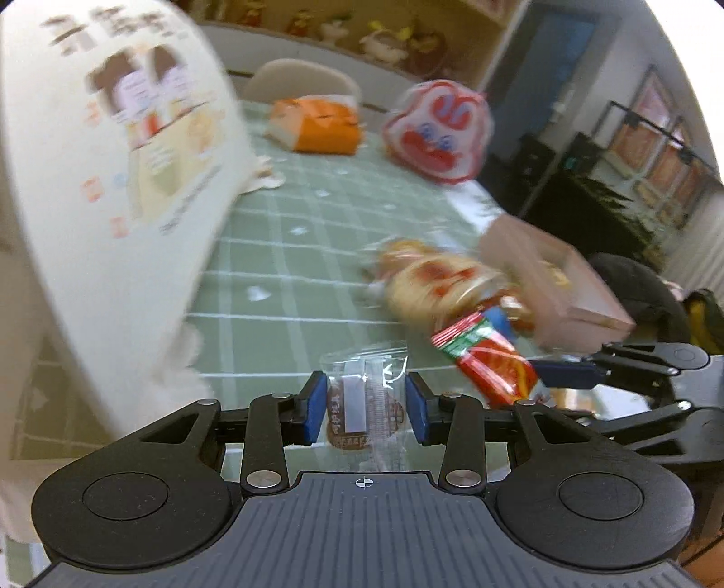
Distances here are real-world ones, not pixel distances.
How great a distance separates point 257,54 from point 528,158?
1986 mm

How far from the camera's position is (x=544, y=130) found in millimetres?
2110

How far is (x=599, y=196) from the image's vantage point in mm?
1817

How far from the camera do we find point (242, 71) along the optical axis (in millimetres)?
1052

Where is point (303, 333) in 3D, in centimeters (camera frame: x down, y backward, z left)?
(2.5, -24.4, 4.3)

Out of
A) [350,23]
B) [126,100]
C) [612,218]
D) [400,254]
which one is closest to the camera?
[126,100]

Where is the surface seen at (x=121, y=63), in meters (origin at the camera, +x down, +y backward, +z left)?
(-0.147, -0.130, 0.151)

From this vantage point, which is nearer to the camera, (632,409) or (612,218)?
(632,409)

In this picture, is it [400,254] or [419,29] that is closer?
[400,254]

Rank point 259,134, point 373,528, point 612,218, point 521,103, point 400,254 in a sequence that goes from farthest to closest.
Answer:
point 521,103
point 612,218
point 259,134
point 400,254
point 373,528

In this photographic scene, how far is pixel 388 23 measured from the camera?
1.20 metres

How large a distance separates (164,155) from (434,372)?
259 mm

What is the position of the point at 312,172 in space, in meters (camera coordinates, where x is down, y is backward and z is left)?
(-0.186, -0.469, 0.073)

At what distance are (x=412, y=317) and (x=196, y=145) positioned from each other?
22.4 centimetres

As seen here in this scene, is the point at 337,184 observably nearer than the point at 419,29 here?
Yes

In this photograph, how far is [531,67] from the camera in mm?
2286

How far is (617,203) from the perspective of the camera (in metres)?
1.74

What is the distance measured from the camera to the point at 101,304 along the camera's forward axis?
121 millimetres

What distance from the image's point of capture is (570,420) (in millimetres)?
78

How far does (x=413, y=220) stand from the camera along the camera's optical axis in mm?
473

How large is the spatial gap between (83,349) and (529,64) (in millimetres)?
3544

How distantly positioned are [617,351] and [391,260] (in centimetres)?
21.4

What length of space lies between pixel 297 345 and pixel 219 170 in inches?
6.87
